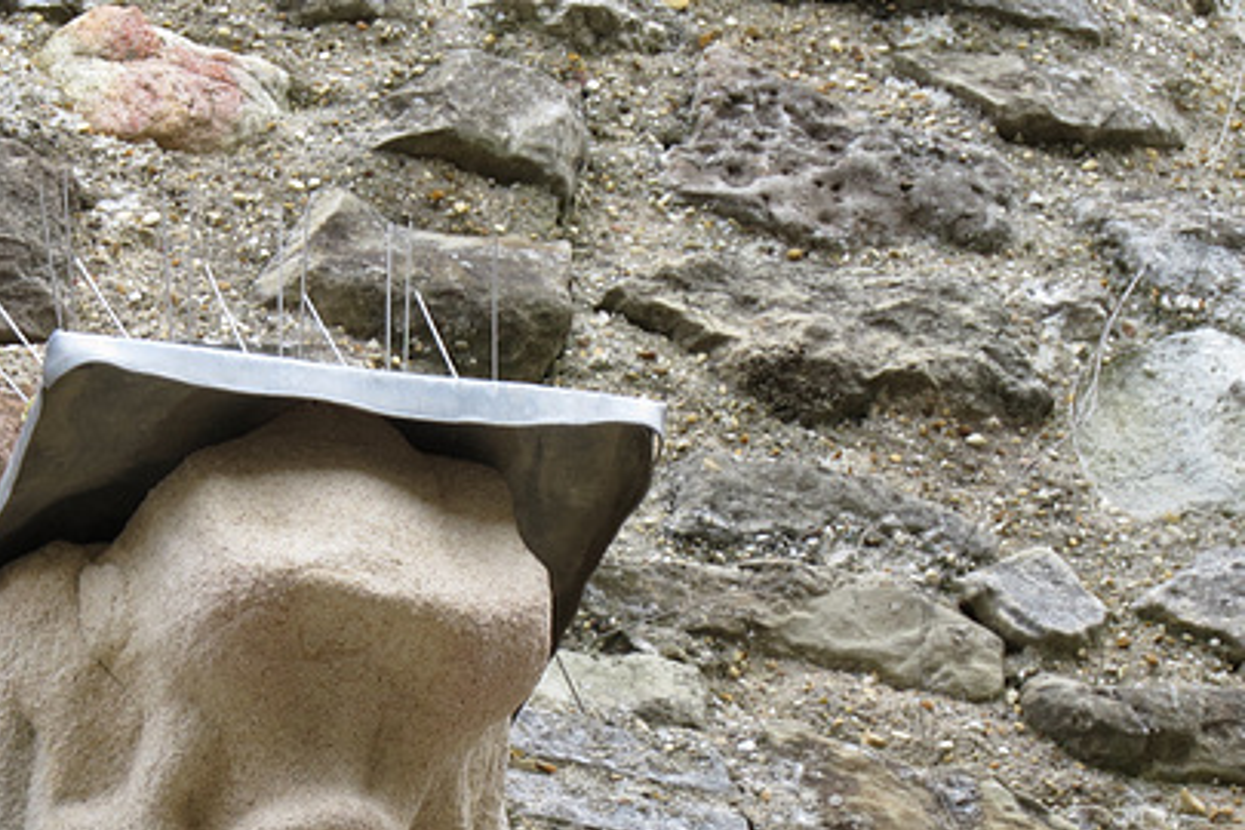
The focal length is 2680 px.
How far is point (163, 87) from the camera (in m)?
3.689
